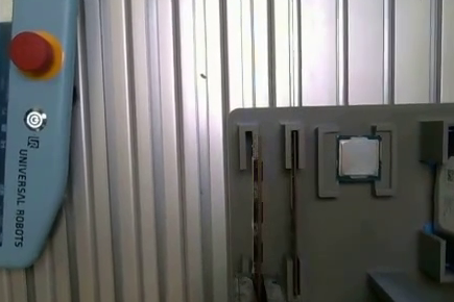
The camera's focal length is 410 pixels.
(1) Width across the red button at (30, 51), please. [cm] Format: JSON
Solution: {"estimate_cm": 3.0}
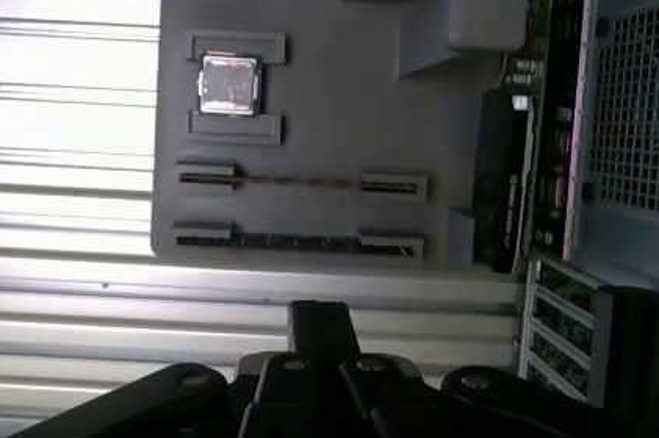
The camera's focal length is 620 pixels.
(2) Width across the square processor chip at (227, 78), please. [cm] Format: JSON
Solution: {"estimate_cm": 3.5}
